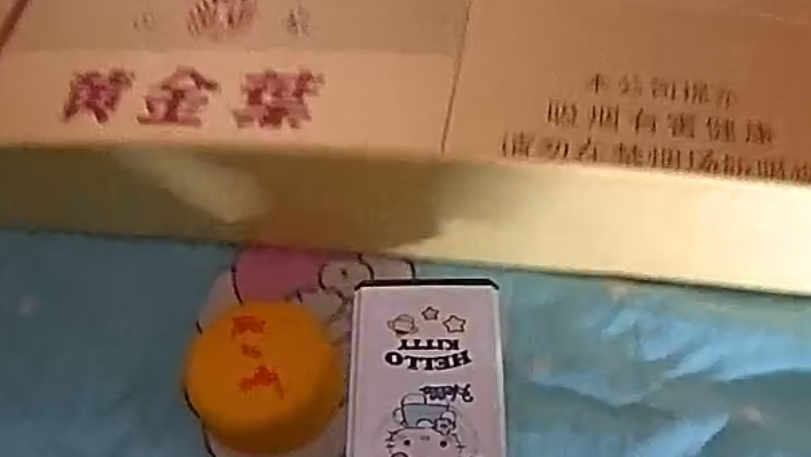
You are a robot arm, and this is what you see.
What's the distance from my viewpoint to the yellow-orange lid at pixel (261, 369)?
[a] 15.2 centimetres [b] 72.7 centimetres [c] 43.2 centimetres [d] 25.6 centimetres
[a] 15.2 centimetres
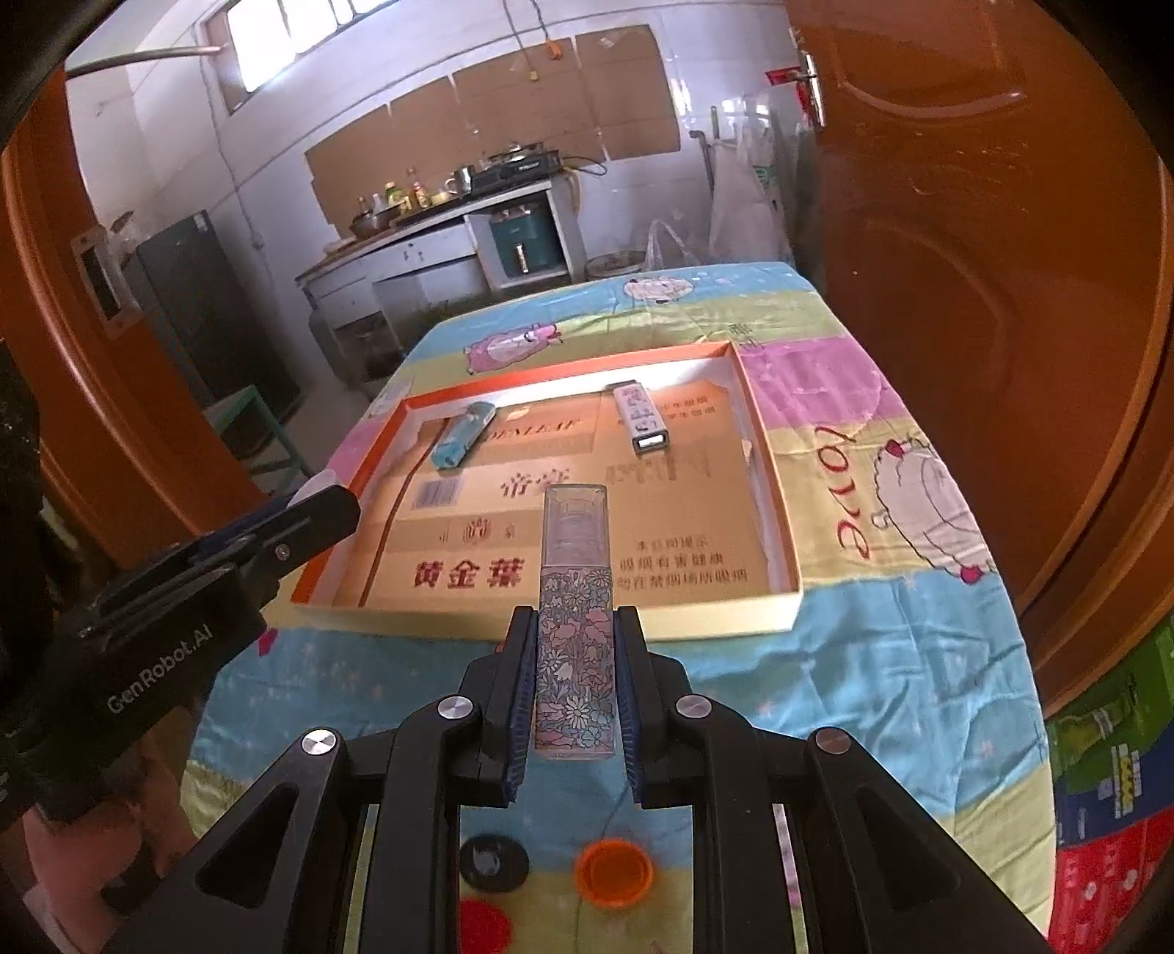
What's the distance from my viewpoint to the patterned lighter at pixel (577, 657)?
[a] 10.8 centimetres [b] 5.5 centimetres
[a] 10.8 centimetres
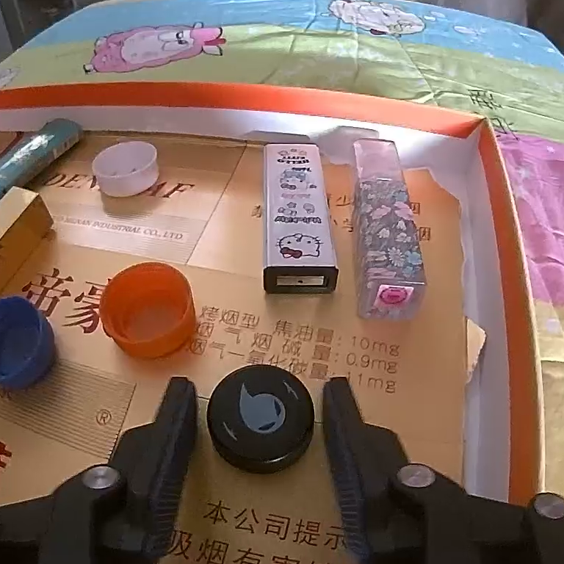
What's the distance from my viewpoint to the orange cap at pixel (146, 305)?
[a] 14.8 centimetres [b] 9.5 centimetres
[a] 14.8 centimetres
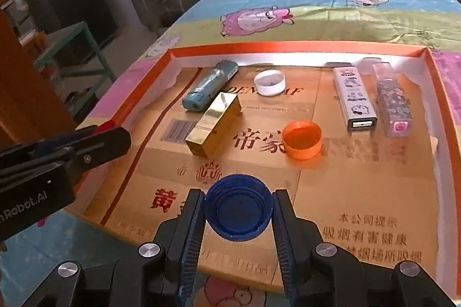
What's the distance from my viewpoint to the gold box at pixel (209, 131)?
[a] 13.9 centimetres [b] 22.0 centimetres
[b] 22.0 centimetres
